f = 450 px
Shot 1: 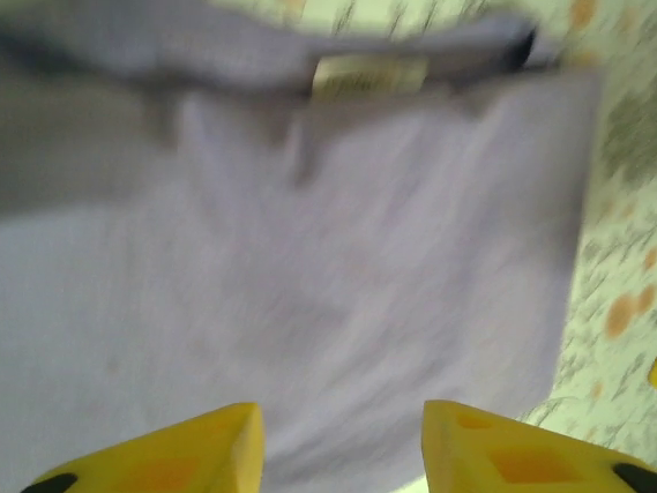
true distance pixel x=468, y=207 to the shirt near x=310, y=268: 9.9 cm.
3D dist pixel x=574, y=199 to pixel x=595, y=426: 22.9 cm.
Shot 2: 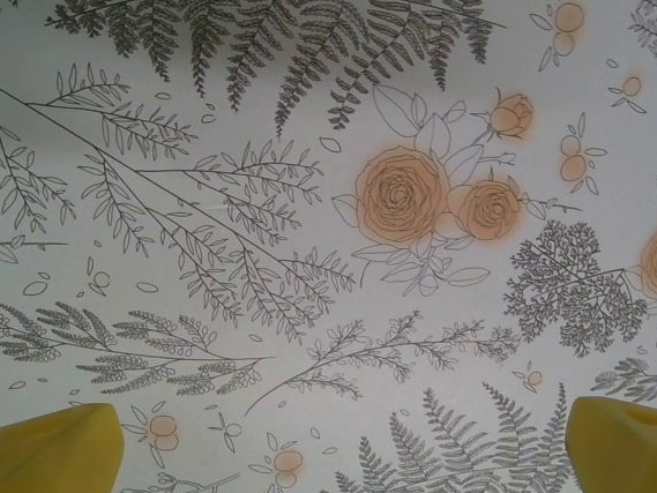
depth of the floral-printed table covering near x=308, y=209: 17.9 cm.
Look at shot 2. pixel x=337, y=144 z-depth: 17.5 cm.
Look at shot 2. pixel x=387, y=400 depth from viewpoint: 20.5 cm.
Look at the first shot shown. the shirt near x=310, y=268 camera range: 20.2 cm.
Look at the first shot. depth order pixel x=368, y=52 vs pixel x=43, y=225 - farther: Pixel x=368, y=52.
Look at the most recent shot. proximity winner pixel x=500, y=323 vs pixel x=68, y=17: Pixel x=68, y=17.
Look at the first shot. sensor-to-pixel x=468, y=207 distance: 24.3 cm.
